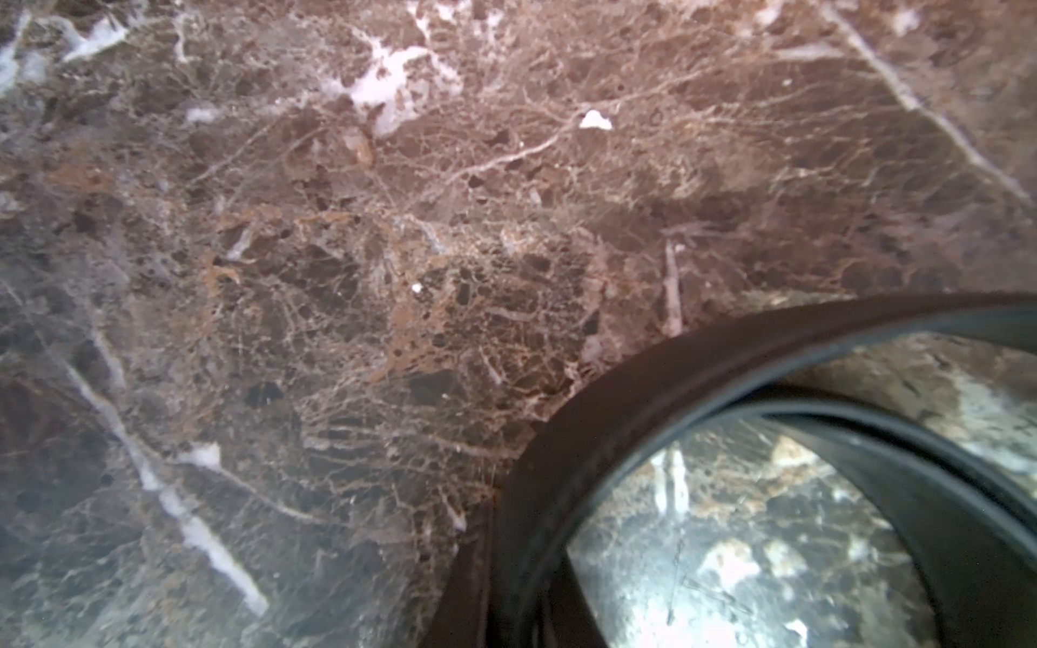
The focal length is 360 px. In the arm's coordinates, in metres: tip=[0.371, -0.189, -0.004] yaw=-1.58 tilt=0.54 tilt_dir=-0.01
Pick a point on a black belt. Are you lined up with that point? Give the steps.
Black belt: at (520, 586)
Going straight down, the gripper lands at: (511, 522)
Offset right in the image ≈ 0.001 m
Offset up in the image ≈ 0.000 m
Image right, in the arm's axes = (cos(yaw), sin(yaw)) = (cos(-1.58), sin(-1.58)) = (-0.009, -1.000)
Image up, in the arm's axes = (-sin(yaw), cos(yaw)) = (1.000, -0.009)
Move = offset right · image right + offset up · image up = 0.001 · (-0.009, -1.000) + 0.000 · (1.000, -0.009) = (0.000, -0.001) m
Goal = tip + move = (0.371, -0.189) + (0.000, -0.001) = (0.371, -0.190) m
Length of the move = √(0.000² + (-0.001)²) = 0.001 m
Lined up (within 0.02 m)? 0.001 < 0.02, so yes
